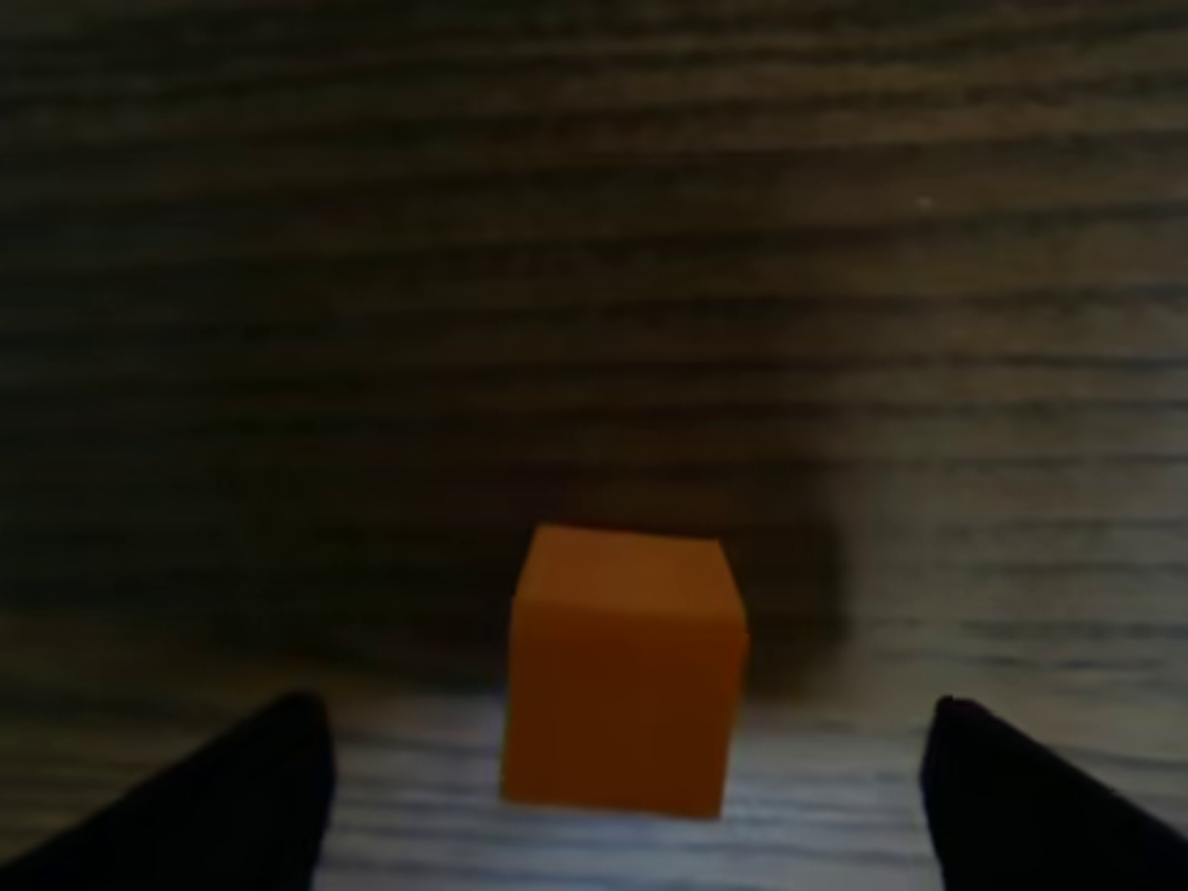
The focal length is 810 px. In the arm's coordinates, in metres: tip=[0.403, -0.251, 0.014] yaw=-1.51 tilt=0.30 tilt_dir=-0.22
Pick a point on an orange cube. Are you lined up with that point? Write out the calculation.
Orange cube: pixel (624, 669)
Where the gripper would land: (620, 744)
Gap right in the picture ≈ 0.001 m
Gap up in the picture ≈ 0.013 m
Picture right, in the arm's axes = (cos(yaw), sin(yaw)) = (cos(-1.51), sin(-1.51)) = (0.061, -0.998)
Picture up, in the arm's axes = (-sin(yaw), cos(yaw)) = (0.998, 0.061)
Move = gap right * picture right + gap up * picture up = 0.001 * (0.061, -0.998) + 0.013 * (0.998, 0.061) = (0.013, 0.000) m
New position = tip + move = (0.403, -0.251) + (0.013, 0.000) = (0.416, -0.251) m
Distance to move = sqrt(0.013^2 + 0.000^2) = 0.013 m
Lined up (within 0.02 m)? 0.013 < 0.02, so yes
